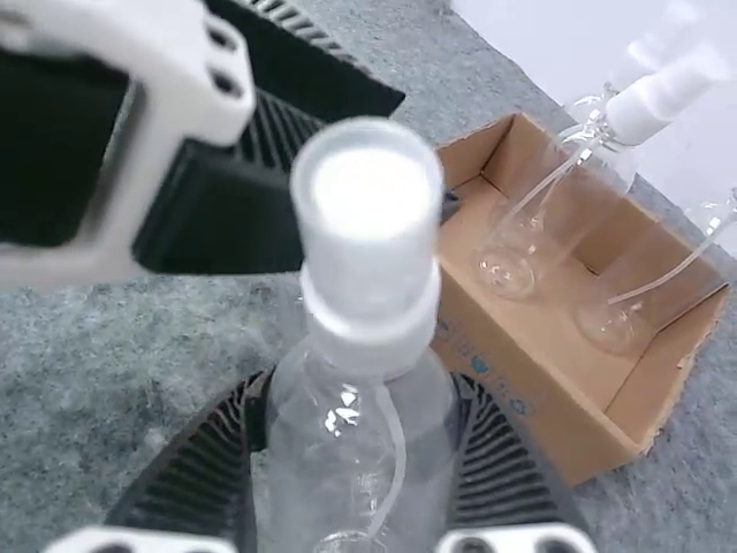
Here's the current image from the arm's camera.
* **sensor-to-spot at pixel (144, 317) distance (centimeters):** 20.6
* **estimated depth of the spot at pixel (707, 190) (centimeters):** 49.2
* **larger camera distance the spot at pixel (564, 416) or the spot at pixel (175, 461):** spot at pixel (564, 416)
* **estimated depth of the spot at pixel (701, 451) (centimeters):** 30.4
